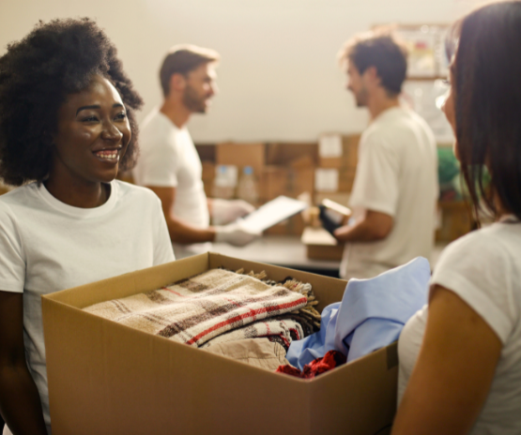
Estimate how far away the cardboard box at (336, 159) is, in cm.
378.3
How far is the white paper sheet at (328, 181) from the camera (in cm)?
380.7
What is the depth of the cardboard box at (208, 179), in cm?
389.6
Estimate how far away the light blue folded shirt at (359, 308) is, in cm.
72.8
